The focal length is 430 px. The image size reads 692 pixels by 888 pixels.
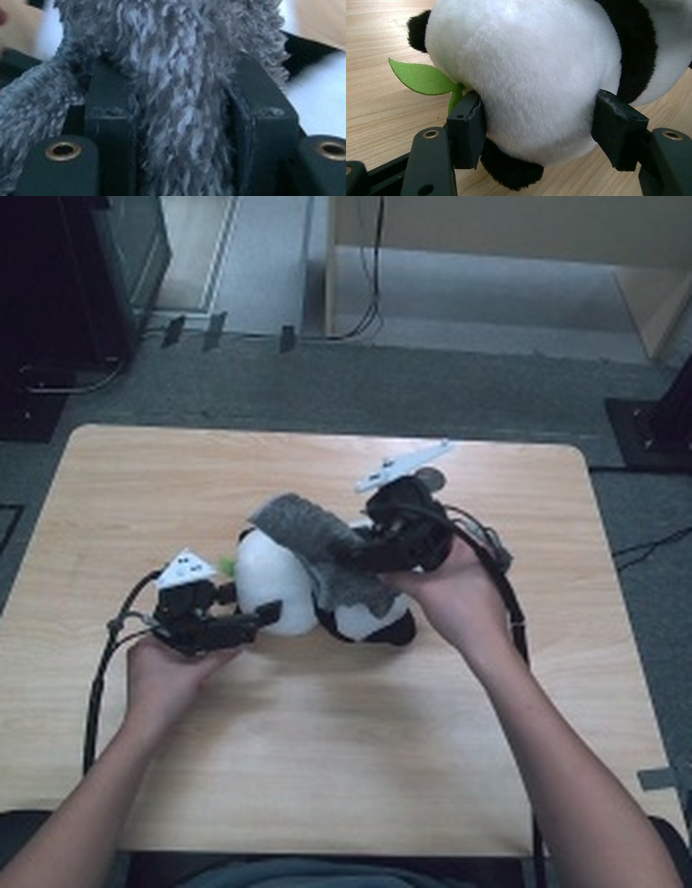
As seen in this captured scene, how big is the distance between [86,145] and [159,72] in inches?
0.90

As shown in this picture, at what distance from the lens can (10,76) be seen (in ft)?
0.638

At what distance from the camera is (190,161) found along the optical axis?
8.6 cm

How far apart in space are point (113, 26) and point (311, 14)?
241 millimetres

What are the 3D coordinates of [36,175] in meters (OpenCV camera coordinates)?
(-0.021, 0.012, 0.067)

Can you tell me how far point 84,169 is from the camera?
0.069 m

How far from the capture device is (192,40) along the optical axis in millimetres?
90

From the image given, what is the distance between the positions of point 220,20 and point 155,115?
0.085 ft

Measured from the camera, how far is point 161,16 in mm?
91

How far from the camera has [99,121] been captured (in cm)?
7.9

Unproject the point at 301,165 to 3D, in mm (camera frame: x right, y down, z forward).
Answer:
(21, 11, 75)

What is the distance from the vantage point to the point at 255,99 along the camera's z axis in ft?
0.276

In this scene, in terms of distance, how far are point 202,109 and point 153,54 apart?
0.050ft

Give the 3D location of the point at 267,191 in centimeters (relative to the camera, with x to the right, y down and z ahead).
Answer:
(1.7, 1.7, 8.4)

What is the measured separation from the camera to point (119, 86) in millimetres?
88

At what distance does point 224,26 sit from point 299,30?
220 mm

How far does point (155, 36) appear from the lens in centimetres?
9.0

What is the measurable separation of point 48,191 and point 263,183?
0.040 m
